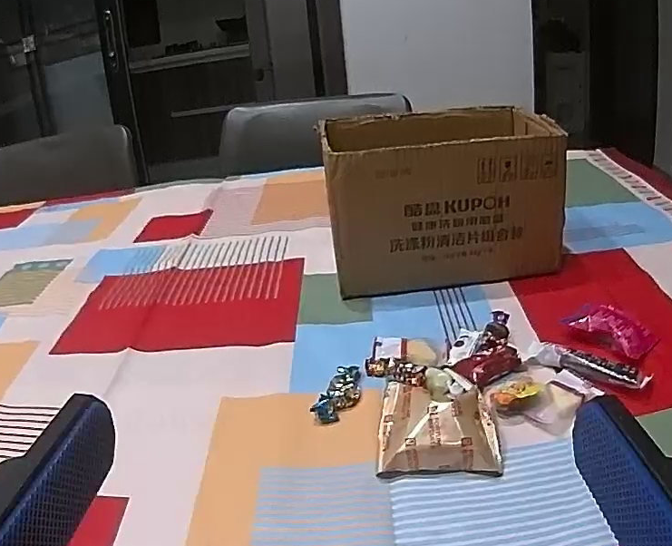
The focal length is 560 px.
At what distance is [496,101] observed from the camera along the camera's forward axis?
165.3 centimetres

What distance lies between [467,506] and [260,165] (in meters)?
0.825

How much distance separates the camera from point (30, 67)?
66.56 inches

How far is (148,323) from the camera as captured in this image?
1.820 feet

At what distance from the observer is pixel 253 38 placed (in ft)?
5.942

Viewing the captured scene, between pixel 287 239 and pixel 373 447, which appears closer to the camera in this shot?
pixel 373 447

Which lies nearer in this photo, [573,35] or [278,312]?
[278,312]

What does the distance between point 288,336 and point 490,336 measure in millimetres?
181

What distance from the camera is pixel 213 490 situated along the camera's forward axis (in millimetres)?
352

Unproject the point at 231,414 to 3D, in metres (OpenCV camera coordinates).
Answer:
(-0.081, 0.111, 0.422)

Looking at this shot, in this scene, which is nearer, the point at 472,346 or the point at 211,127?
the point at 472,346

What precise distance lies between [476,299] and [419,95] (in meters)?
1.261

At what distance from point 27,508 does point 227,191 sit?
0.858m

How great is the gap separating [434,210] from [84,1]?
1.675 meters

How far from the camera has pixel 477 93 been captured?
1.644 m

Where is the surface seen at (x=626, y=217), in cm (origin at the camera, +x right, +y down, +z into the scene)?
(38.4, -7.0, 66.6)

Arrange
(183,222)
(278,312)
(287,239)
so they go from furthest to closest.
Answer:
(183,222)
(287,239)
(278,312)

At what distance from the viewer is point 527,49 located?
61.84 inches

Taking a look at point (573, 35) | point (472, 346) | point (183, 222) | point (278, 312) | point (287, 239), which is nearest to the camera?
point (472, 346)

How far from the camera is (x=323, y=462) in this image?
1.213ft

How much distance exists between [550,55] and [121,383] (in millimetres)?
3714

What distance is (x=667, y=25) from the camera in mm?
2313

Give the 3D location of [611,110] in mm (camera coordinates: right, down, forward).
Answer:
(1795, -1039, 3204)
